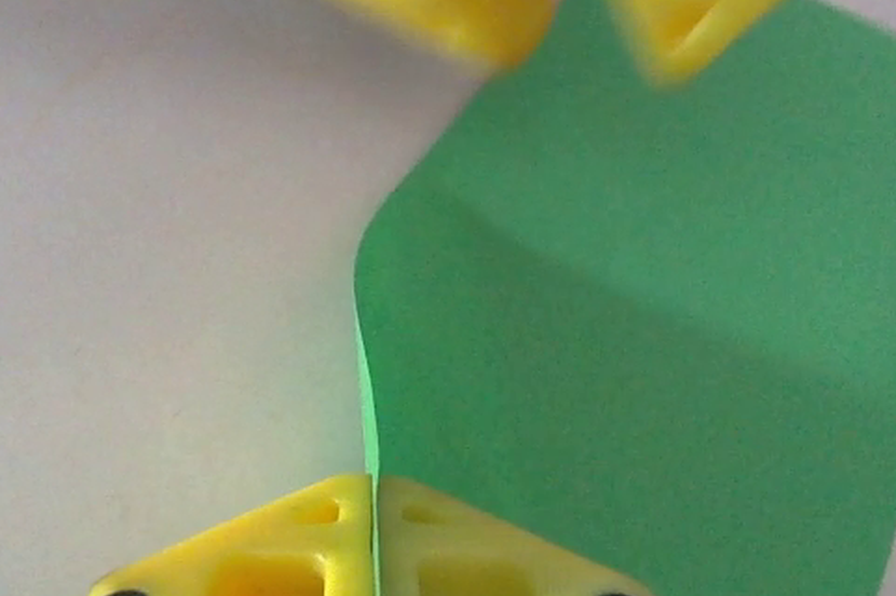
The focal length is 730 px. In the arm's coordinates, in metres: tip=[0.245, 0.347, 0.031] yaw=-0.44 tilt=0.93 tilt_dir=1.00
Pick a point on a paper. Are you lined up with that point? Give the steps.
Paper: pixel (664, 345)
Going straight down, the gripper lands at: (352, 525)
Gap right in the image ~ 0.055 m
Gap up in the image ~ 0.031 m
Image right, in the arm's axes = (cos(yaw), sin(yaw)) = (cos(-0.44), sin(-0.44)) = (0.905, -0.426)
Image up, in the arm's axes = (-sin(yaw), cos(yaw)) = (0.426, 0.905)
Move = gap right * image right + gap up * image up = 0.055 * (0.905, -0.426) + 0.031 * (0.426, 0.905) = (0.063, 0.005) m
New position = tip + move = (0.245, 0.347) + (0.063, 0.005) = (0.308, 0.352) m
Length of the move = sqrt(0.063**2 + 0.005**2) = 0.063 m
Lined up (within 0.02 m)? 0.063 >= 0.02, so no
